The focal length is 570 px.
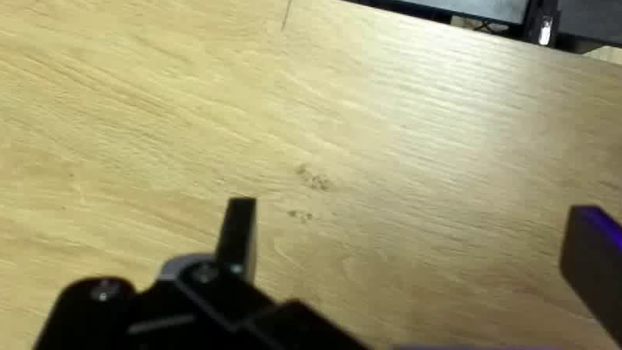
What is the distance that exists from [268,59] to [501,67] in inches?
5.89

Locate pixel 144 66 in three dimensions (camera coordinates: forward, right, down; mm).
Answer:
(399, -117, -76)

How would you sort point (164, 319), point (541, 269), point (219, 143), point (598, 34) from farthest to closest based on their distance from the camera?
point (598, 34) > point (219, 143) > point (541, 269) > point (164, 319)

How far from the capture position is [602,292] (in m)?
0.143

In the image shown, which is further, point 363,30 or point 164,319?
point 363,30

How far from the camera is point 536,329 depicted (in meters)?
0.370

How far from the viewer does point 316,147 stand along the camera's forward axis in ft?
1.260

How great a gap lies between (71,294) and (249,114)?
29.1 centimetres

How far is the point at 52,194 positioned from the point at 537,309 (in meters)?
0.345

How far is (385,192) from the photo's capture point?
37.9 cm

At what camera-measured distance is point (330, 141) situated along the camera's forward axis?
382 millimetres

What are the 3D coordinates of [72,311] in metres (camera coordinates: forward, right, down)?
(0.100, -0.042, 0.024)

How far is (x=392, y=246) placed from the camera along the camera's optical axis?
1.248 ft

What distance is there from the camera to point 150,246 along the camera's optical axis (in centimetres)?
40.8

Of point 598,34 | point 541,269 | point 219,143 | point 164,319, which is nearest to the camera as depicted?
point 164,319

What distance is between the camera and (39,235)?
422 mm

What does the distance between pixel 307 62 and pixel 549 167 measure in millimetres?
167

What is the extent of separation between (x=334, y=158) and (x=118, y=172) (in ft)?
0.513

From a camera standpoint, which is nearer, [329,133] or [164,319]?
[164,319]

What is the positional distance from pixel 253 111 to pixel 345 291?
0.136 meters

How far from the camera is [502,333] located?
1.225 feet

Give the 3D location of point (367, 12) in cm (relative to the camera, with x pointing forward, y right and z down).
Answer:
(37.2, 3.6, -10.5)
